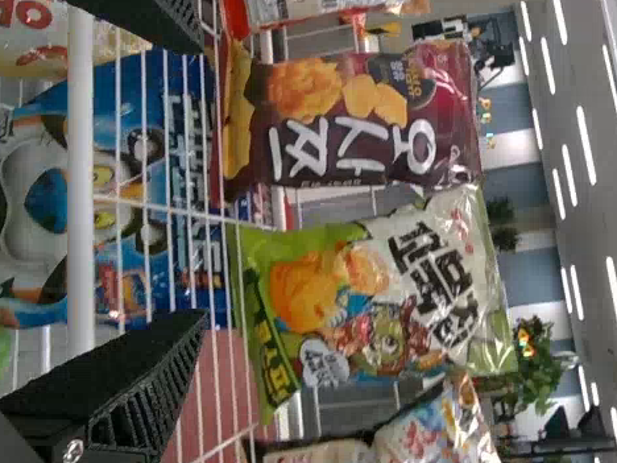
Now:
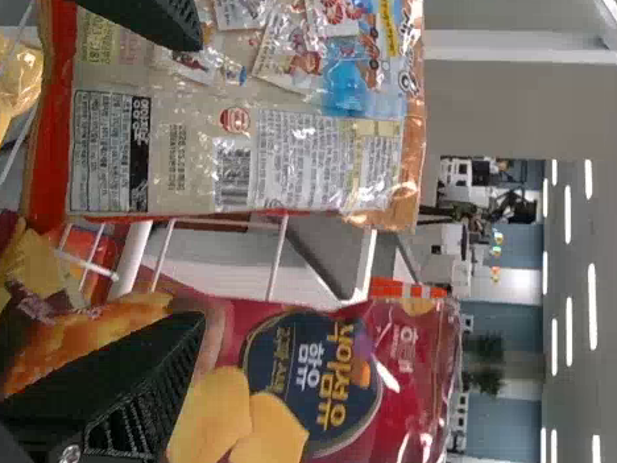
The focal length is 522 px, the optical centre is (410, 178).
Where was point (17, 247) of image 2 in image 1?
[234, 50]
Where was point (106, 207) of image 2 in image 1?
[268, 19]
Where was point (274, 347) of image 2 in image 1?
[378, 64]
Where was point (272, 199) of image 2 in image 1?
[349, 1]
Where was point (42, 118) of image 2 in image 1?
out of view
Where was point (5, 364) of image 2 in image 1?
[263, 85]
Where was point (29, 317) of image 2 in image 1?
[264, 64]
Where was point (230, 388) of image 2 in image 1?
[365, 82]
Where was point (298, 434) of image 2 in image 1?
[402, 100]
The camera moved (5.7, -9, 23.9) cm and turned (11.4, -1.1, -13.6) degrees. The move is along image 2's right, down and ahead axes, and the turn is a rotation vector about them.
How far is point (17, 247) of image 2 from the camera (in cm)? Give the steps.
Same point in image 1: (234, 50)
Lens distortion: small
With the camera's turn undone = (234, 50) rotated by (-11.4, 1.1, 13.6) degrees = (272, 121)
Parallax in x = 272 − 17 = 255 px
Pixels from centre = 272 − 410 = -138 px
Depth = (focal length × move right − pixels from centre × move ahead) / parallax = (522 × 5.7 − (-138) × 23.9) / 255 = (2975.4 − (-3298.2)) / 255 = 6273.6 / 255 = 24.6 cm
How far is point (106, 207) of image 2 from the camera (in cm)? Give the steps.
Same point in image 1: (268, 19)
Lens distortion: small
With the camera's turn undone = (268, 19) rotated by (-11.4, 1.1, 13.6) degrees = (312, 101)
Parallax in x = 312 − 106 = 206 px
Pixels from centre = 312 − 410 = -98 px
Depth = (focal length × move right − pixels from centre × move ahead) / parallax = (522 × 5.7 − (-98) × 23.9) / 206 = (2975.4 − (-2342.2)) / 206 = 5317.6 / 206 = 25.8 cm
